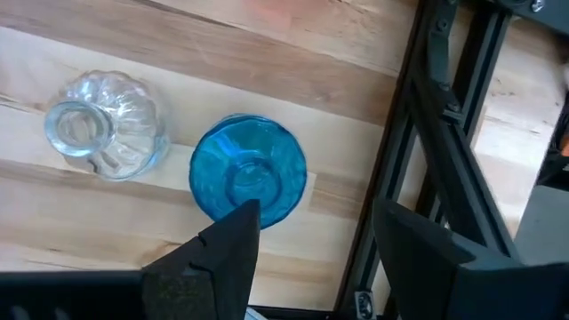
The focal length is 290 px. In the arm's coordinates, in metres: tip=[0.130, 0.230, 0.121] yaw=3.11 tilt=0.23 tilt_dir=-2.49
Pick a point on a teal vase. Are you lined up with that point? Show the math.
Teal vase: pixel (250, 176)
Spot straight below the gripper: (295, 178)
Error right in the image ≈ -0.023 m
Error up in the image ≈ 0.002 m
Image right, in the arm's axes = (cos(yaw), sin(yaw)) = (cos(3.11), sin(3.11)) = (-1.000, 0.032)
Image up, in the arm's axes = (-sin(yaw), cos(yaw)) = (-0.032, -1.000)
Move = error right × image right + error up × image up = -0.023 × (-1.000, 0.032) + 0.002 × (-0.032, -1.000) = (0.023, -0.003) m
Target = tip + move = (0.130, 0.230) + (0.023, -0.003) = (0.153, 0.227) m
Length of the move = √(0.023² + (-0.003)²) = 0.023 m
Lined up (within 0.02 m)? 0.023 ≥ 0.02, so no
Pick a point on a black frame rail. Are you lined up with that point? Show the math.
Black frame rail: pixel (444, 151)
Spot straight below the gripper: (295, 178)
Error right in the image ≈ 0.100 m
Error up in the image ≈ 0.008 m
Image right, in the arm's axes = (cos(yaw), sin(yaw)) = (cos(3.11), sin(3.11)) = (-1.000, 0.032)
Image up, in the arm's axes = (-sin(yaw), cos(yaw)) = (-0.032, -1.000)
Move = error right × image right + error up × image up = 0.100 × (-1.000, 0.032) + 0.008 × (-0.032, -1.000) = (-0.100, -0.005) m
Target = tip + move = (0.130, 0.230) + (-0.100, -0.005) = (0.030, 0.225) m
Length of the move = √((-0.100)² + (-0.005)²) = 0.100 m
Lined up (within 0.02 m)? 0.100 ≥ 0.02, so no
